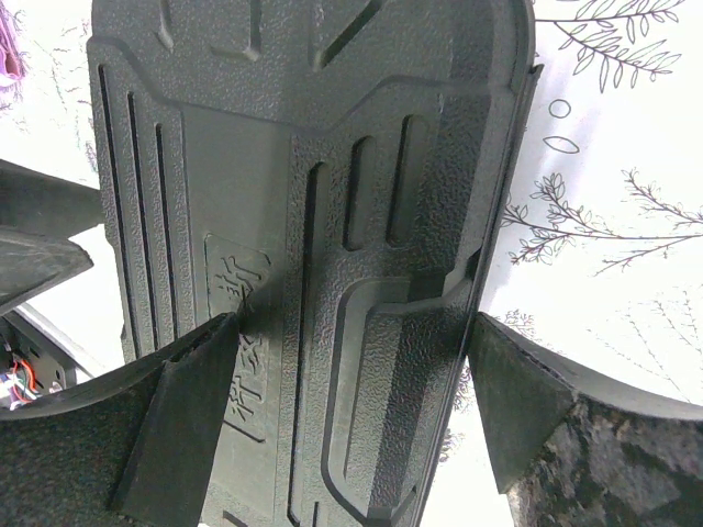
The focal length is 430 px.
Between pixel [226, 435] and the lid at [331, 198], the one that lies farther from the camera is pixel [226, 435].
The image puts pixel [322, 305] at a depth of 4.7 in.
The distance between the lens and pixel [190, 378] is 4.1 in.
